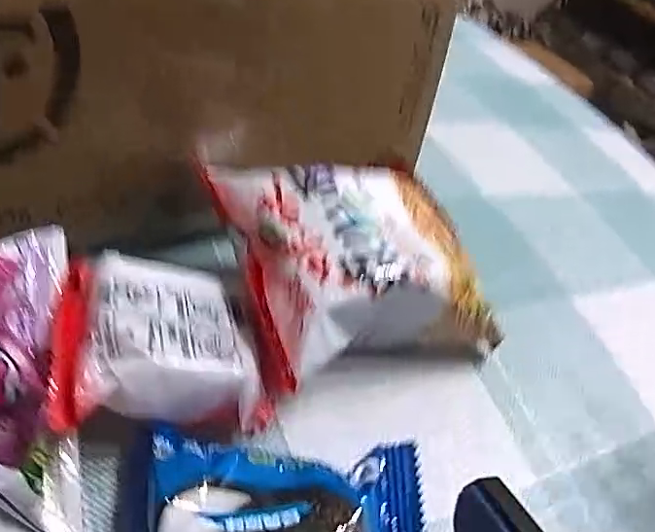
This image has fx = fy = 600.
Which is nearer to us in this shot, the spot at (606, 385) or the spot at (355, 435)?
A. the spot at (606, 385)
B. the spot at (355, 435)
B.
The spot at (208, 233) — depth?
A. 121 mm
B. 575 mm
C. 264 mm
C.
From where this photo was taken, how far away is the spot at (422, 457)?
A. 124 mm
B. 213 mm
B.
